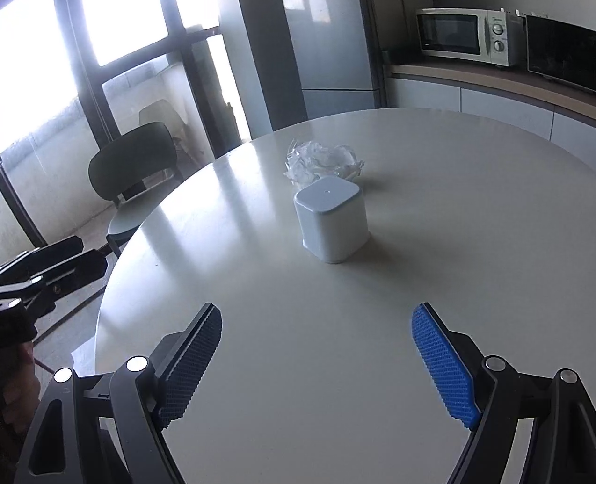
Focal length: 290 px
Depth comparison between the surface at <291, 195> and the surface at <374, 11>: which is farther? The surface at <374, 11>.
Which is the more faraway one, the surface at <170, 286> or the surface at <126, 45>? The surface at <126, 45>.
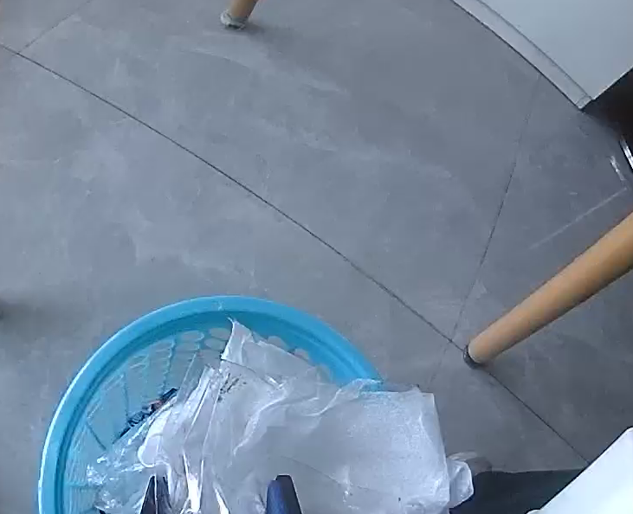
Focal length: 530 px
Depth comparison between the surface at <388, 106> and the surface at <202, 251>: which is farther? The surface at <388, 106>.
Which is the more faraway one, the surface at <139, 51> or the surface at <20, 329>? The surface at <139, 51>.
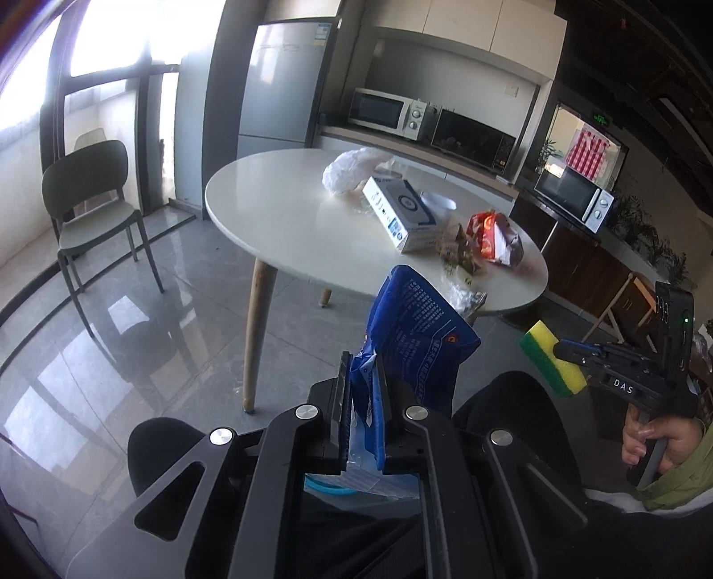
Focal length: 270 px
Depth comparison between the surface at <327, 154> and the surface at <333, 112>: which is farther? The surface at <333, 112>.
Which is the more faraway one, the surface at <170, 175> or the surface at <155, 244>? The surface at <170, 175>.
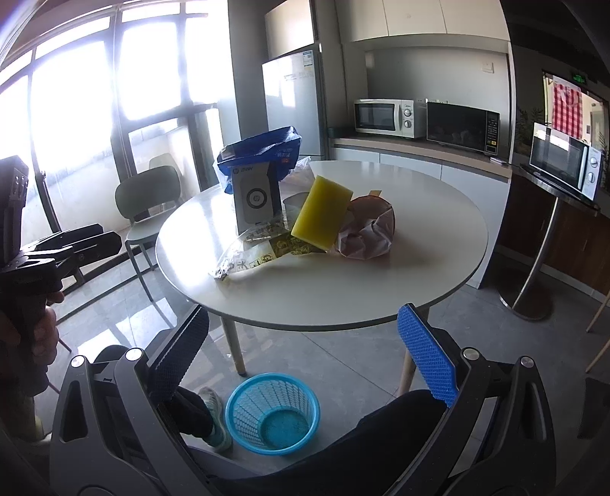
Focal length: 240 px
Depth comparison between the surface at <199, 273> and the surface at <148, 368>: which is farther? The surface at <199, 273>.
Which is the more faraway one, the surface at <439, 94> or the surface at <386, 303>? The surface at <439, 94>.
